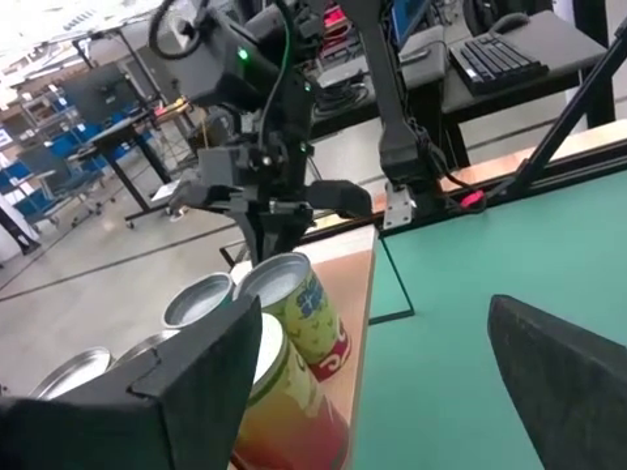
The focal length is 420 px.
What's the distance from my viewpoint to point (x=306, y=93), in millimetres? 402 mm.
What's the distance from my viewpoint to point (x=226, y=443), in millimetres? 84 mm.
What's the distance from my viewpoint to point (x=222, y=95), in millimetres? 353 mm.
What's the distance from my viewpoint to point (x=234, y=372), in millimetres? 86 mm.
What's the distance from my viewpoint to point (x=514, y=144), in millimetres? 2561 mm.
